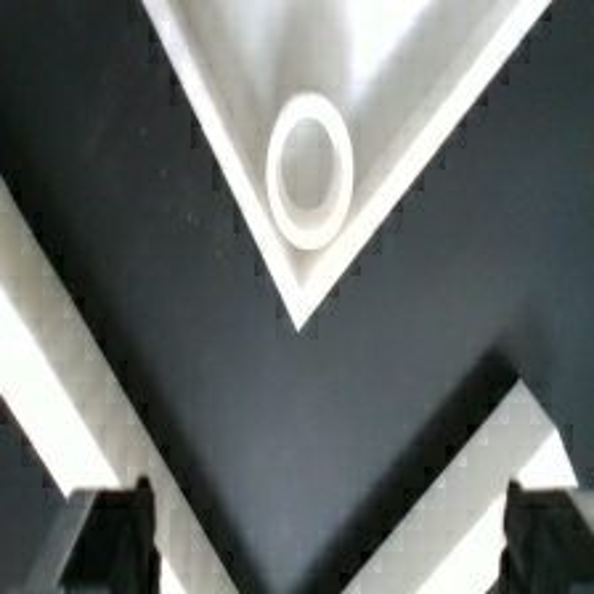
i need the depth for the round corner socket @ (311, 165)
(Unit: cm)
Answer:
18.0
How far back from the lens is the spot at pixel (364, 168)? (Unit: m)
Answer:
0.180
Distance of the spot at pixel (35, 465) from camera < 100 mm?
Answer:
no
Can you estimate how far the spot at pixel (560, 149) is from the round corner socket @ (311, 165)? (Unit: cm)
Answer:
11.0
